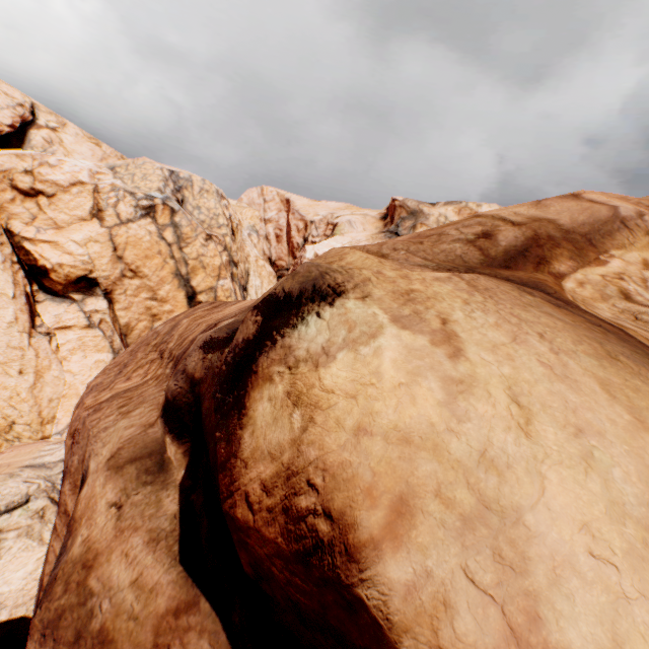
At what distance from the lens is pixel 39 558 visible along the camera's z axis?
12.5m

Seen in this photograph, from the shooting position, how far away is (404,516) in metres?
1.25

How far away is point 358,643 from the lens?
4.05ft

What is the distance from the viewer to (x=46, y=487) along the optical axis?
13.9 metres

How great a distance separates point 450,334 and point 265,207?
167ft

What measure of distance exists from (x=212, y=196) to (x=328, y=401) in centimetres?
3549

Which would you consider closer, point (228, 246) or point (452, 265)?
point (452, 265)

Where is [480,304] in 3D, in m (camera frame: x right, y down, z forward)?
(1.16, -0.15, 2.42)

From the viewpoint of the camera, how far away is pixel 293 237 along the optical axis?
44.3 metres

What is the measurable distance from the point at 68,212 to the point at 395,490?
29.8 m

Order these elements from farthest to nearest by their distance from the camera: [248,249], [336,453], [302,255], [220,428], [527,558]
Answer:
1. [248,249]
2. [302,255]
3. [220,428]
4. [336,453]
5. [527,558]

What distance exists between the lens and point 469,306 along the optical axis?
2.36 m

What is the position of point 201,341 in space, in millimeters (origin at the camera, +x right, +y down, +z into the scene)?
(-1907, 259, 5023)

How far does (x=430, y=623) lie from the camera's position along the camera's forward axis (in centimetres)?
104

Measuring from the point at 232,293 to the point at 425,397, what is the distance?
3276cm

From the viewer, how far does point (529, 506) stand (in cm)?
122

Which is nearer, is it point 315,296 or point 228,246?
point 315,296

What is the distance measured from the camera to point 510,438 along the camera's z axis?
4.67 ft

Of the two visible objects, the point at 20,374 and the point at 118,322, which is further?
the point at 118,322

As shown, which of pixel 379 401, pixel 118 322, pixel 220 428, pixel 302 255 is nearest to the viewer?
pixel 379 401

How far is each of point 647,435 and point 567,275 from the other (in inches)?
135

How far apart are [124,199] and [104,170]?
3606mm

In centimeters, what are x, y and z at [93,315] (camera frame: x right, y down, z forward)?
(-1615, -60, 2272)
